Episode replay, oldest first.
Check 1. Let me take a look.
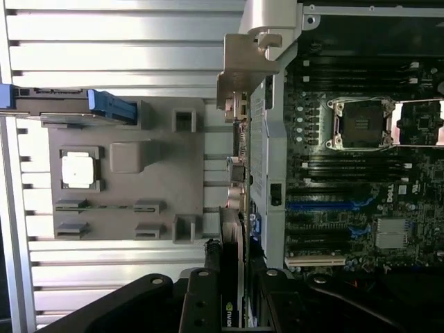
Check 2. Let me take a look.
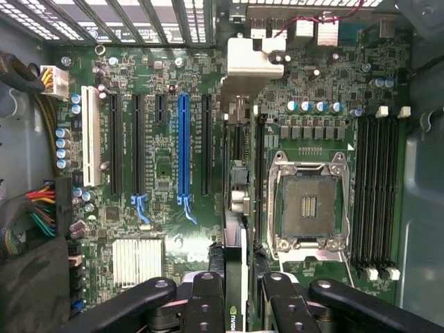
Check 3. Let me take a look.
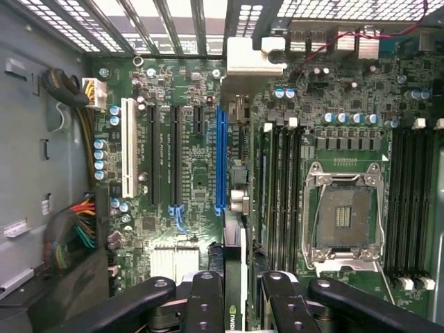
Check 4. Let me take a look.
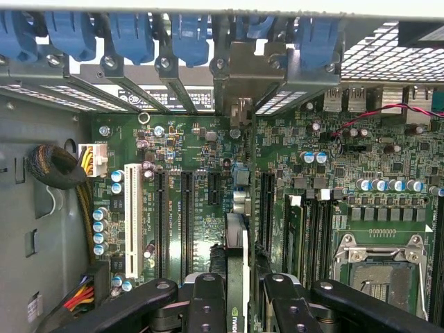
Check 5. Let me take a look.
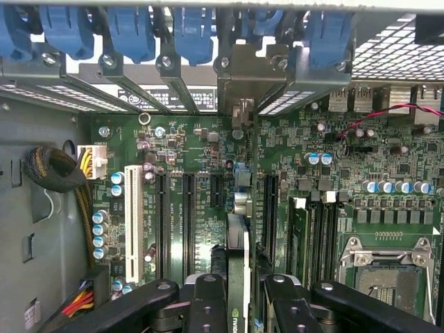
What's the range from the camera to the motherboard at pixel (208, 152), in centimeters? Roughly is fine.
21
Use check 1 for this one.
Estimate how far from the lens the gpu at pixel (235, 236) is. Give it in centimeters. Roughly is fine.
14
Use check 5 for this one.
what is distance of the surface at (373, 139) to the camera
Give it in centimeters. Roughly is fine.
21
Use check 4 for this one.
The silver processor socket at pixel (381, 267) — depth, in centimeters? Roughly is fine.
22
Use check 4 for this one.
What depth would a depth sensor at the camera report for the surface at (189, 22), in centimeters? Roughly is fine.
8
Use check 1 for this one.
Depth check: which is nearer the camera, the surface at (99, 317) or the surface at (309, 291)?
surface at (99, 317)
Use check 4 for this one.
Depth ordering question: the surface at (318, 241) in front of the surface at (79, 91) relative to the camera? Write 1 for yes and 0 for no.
0
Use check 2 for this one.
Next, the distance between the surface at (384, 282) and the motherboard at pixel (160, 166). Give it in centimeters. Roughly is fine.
24
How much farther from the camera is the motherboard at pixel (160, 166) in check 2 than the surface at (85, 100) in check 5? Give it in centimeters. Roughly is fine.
10
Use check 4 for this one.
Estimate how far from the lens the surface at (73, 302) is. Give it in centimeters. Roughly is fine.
18
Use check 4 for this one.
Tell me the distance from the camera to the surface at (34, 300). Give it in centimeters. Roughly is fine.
16
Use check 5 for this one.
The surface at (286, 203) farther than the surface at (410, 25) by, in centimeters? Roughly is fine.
12
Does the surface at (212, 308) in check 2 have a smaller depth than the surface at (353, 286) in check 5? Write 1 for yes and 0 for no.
1
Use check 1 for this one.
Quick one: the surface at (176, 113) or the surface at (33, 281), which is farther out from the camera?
surface at (33, 281)
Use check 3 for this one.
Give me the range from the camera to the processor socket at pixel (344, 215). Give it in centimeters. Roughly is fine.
26
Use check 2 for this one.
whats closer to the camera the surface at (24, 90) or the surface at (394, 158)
surface at (24, 90)
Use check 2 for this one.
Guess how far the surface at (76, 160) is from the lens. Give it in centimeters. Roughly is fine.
25
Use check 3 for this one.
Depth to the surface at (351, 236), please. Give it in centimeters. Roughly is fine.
26
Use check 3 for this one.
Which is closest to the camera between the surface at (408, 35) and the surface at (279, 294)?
surface at (279, 294)
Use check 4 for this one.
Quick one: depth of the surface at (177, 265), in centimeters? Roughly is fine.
22
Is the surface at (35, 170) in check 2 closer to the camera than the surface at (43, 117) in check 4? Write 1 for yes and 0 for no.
0
